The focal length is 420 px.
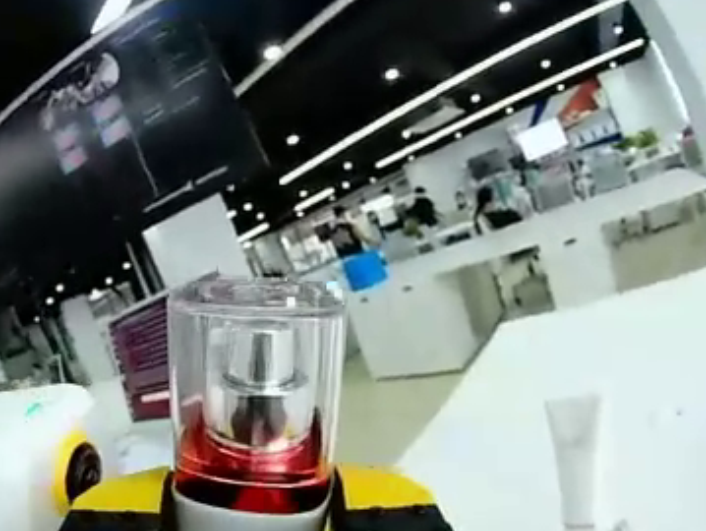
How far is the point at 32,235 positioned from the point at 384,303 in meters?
2.565

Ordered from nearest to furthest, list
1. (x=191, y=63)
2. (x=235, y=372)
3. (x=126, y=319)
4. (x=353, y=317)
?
(x=235, y=372) < (x=191, y=63) < (x=126, y=319) < (x=353, y=317)

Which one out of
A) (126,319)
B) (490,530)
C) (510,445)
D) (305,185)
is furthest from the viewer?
(305,185)

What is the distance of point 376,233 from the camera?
4.783 metres

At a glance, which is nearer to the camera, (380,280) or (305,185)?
(380,280)

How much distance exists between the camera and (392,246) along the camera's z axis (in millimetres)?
4748

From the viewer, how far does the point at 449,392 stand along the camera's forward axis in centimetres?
253.8

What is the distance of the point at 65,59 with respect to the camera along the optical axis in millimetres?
514

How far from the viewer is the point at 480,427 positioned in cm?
67.9

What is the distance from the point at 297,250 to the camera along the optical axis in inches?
183.81

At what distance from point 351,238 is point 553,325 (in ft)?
12.506

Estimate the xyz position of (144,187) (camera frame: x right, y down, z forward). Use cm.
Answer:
(-29.7, -11.8, 54.4)

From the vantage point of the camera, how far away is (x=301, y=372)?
0.272 feet

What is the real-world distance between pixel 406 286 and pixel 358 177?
2.355 m

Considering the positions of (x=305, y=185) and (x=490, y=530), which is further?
(x=305, y=185)

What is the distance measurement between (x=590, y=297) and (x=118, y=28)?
2.411m

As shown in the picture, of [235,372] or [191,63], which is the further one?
[191,63]

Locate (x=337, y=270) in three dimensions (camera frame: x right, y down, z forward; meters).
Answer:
(-0.130, 0.040, 3.464)

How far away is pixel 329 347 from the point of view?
0.088 meters

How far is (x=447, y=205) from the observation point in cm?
510.3

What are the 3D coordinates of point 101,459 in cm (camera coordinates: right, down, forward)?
(-7.5, 6.1, 10.1)

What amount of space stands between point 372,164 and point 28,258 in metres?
4.603
